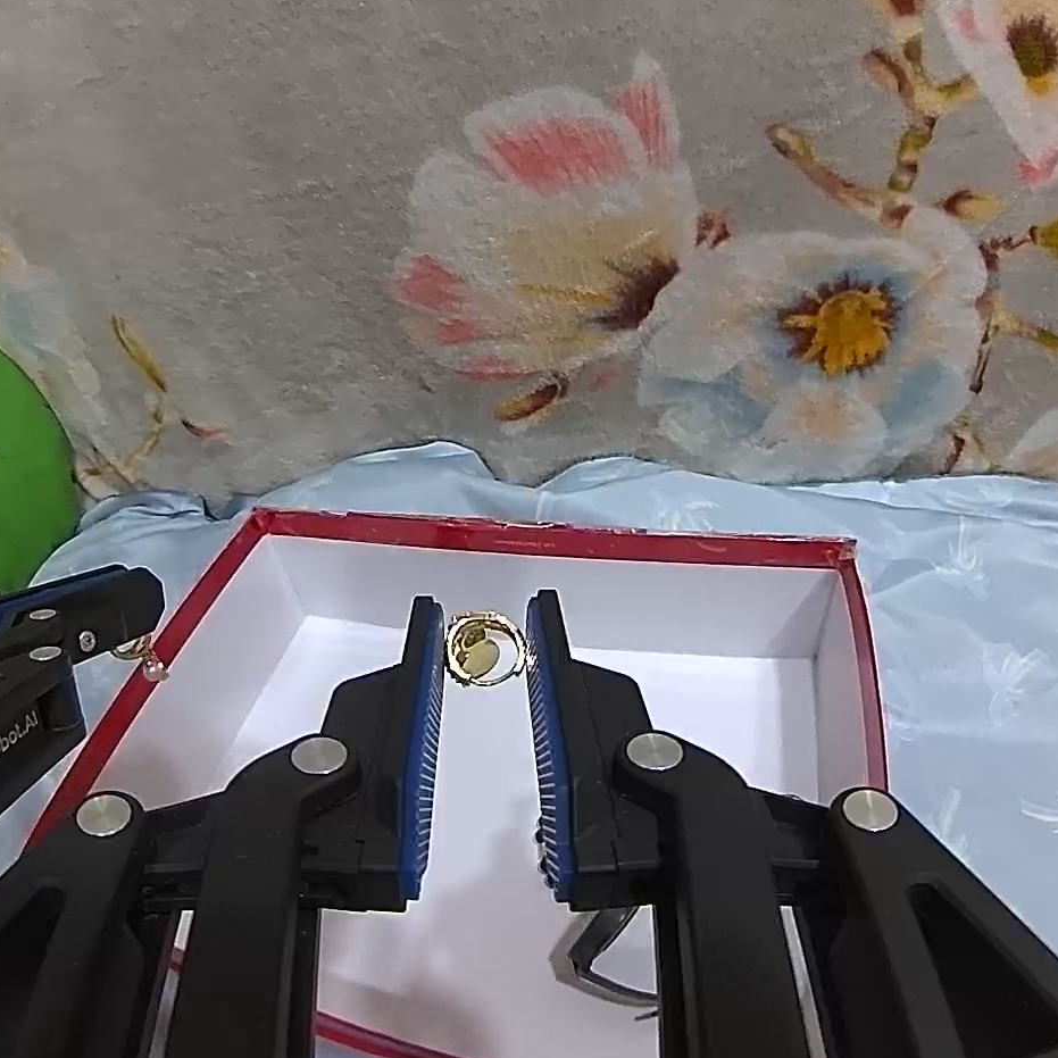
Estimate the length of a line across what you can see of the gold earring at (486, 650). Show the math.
Real size ≈ 1.4 cm
Endpoints: (483, 613), (489, 686)
Size in pixels = √((489 − 483)² + (686 − 613)²) = 73 px
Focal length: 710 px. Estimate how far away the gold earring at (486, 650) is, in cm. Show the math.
Distance from the camera = focal length × real size ÷ size in pixels = 710 × 1.4 ÷ 73 = 13.6 cm
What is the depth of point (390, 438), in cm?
50.3
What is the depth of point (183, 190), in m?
0.383
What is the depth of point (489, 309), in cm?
40.3
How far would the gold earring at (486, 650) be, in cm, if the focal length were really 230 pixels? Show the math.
Distance from the camera = focal length × real size ÷ size in pixels = 230 × 1.4 ÷ 73 = 4.4 cm
